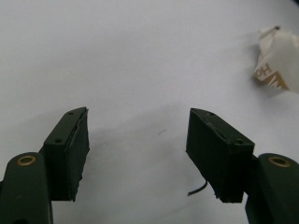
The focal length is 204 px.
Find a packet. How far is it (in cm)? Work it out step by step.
Pixel: (284, 63)
Opposite edges: (284, 88), (293, 34)
Apparent size = √((293 - 284)² + (88 - 34)²) = 55 px
Actual size ≈ 2.9 cm
Depth = focal length · actual size / apparent size = 204 · 2.9 / 55 = 10.8 cm
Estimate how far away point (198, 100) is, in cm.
13.0
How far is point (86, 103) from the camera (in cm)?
13.0
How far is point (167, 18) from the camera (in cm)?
15.3
